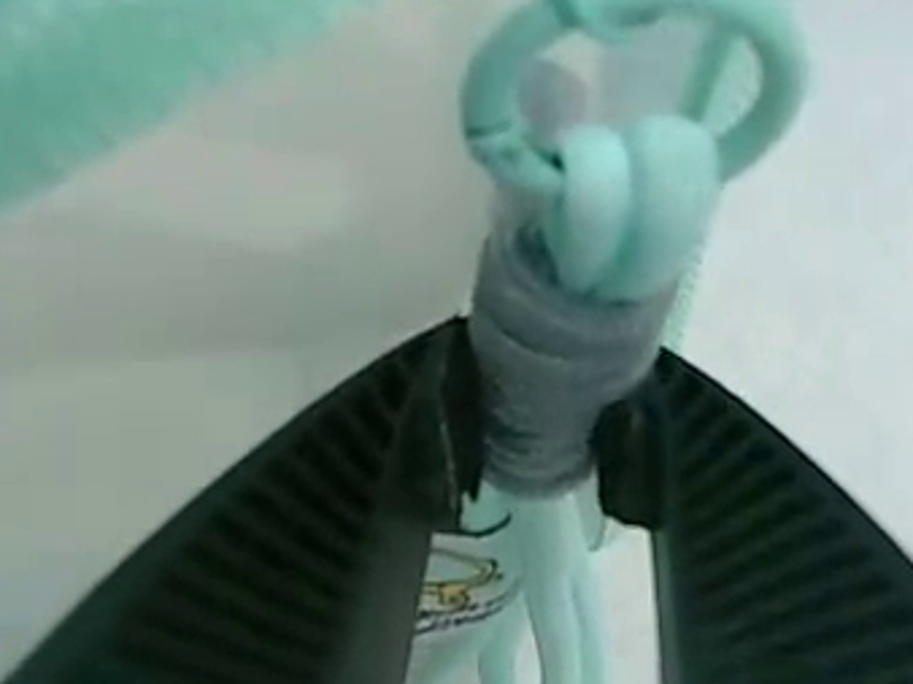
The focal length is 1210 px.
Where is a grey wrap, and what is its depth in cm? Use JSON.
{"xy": [560, 358], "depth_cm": 12.9}
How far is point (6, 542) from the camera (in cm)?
27.8
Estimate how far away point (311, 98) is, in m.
0.35
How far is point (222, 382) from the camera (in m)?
0.30
